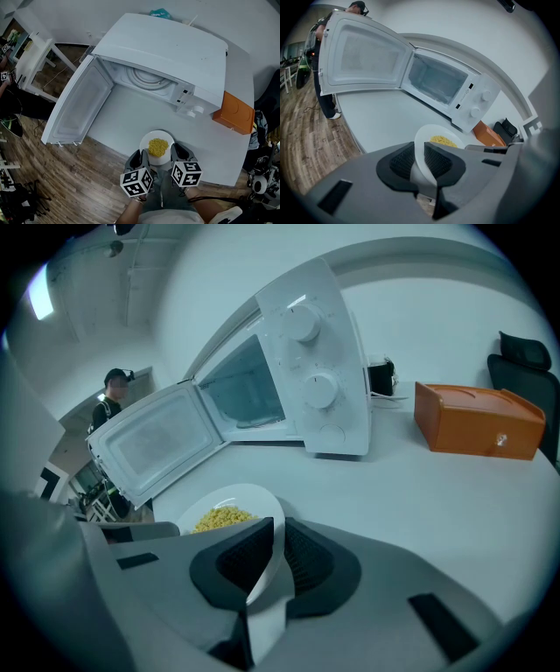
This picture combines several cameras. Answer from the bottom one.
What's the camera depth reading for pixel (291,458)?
Roughly 256 mm.

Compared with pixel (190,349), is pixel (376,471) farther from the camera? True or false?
false

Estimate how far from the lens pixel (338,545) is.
Somewhere near 64 mm.

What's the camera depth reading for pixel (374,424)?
It's roughly 254 mm from the lens.

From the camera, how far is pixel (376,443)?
200 mm or so.

